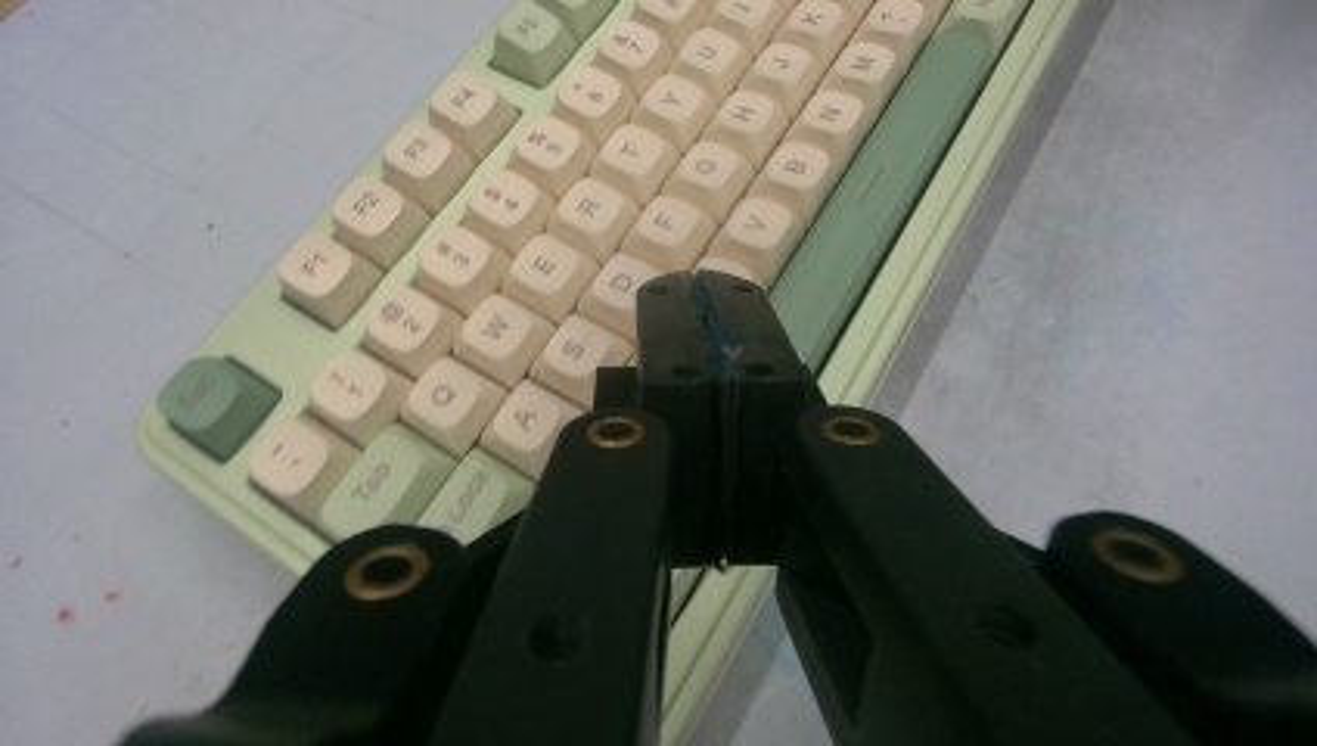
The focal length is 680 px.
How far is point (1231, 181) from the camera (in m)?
0.178
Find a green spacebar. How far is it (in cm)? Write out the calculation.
Location: (877, 172)
Edge pixels: (852, 166), (911, 201)
Size in the image = sqrt((911 - 852)^2 + (201 - 166)^2) = 69 px
True size: about 1.6 cm
Distance from the camera = focal length * true size / size in the image = 680 * 1.6 / 69 = 15.8 cm
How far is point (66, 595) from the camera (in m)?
0.171
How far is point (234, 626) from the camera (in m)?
0.163
